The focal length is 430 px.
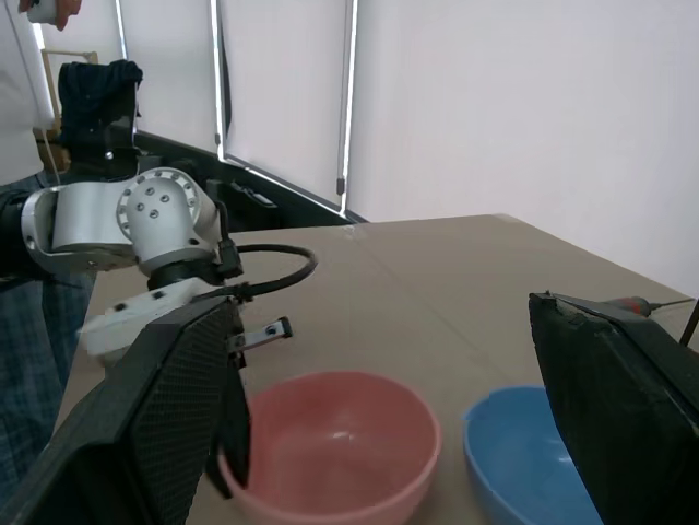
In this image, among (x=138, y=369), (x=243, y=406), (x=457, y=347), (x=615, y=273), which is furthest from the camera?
(x=615, y=273)

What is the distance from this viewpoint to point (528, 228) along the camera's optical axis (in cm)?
87.8

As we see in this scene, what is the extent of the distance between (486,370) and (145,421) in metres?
0.416

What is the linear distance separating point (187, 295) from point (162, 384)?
0.558ft

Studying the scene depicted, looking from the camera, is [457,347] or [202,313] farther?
[457,347]

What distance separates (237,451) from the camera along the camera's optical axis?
0.240 metres

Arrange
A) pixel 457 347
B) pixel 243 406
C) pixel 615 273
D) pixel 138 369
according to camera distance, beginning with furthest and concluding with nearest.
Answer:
1. pixel 615 273
2. pixel 457 347
3. pixel 243 406
4. pixel 138 369

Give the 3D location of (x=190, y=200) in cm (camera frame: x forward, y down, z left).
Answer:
(28.4, -4.1, 10.2)

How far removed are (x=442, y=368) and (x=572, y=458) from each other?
358 millimetres

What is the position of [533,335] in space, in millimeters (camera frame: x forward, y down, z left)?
(101, 17, -44)

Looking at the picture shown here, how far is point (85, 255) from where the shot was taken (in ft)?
0.967

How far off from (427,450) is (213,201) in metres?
0.222

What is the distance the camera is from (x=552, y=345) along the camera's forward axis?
0.291 ft

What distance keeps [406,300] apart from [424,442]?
0.288 metres

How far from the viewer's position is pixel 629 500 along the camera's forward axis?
0.215 ft

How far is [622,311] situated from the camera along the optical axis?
8.1 cm

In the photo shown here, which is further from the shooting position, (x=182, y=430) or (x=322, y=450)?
(x=322, y=450)

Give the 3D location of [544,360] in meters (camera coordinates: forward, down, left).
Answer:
(0.093, 0.021, -0.043)

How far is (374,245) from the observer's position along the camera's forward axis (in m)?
0.732

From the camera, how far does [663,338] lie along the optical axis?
0.069 meters

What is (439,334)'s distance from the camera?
1.605 ft

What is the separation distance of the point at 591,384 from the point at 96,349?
0.209 meters
